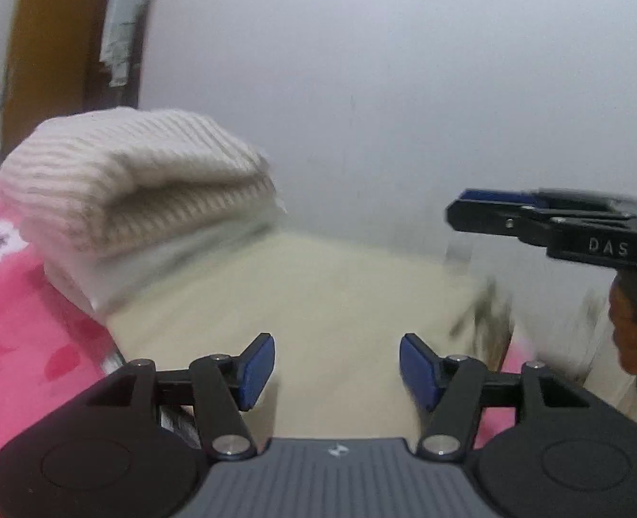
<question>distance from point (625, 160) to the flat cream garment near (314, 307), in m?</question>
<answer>Approximately 1.143 metres</answer>
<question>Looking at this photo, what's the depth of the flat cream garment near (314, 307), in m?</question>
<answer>Approximately 0.221 metres</answer>
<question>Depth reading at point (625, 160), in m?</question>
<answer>Approximately 0.759 metres</answer>
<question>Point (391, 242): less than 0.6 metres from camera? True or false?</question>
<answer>False</answer>
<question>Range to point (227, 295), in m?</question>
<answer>Approximately 0.243 metres</answer>
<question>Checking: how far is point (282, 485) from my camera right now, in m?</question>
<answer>Approximately 0.050 metres</answer>
